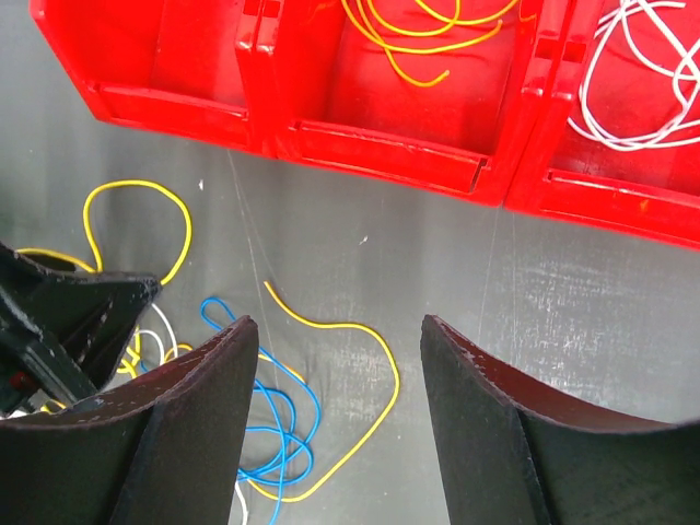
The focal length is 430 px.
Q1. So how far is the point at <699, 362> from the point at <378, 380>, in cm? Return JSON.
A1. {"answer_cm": 17.2}

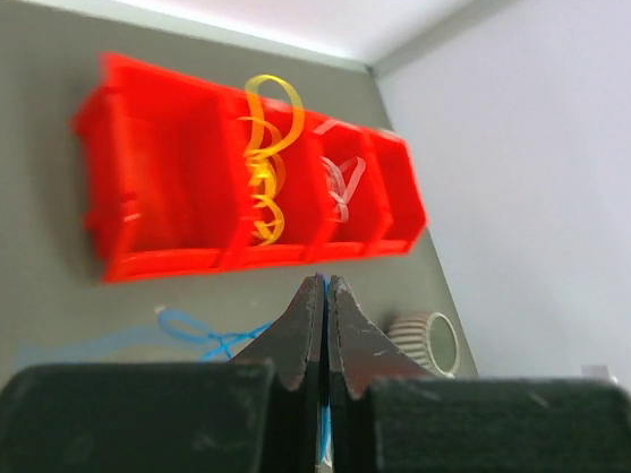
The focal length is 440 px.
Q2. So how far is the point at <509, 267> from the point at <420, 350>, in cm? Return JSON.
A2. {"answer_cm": 33.0}

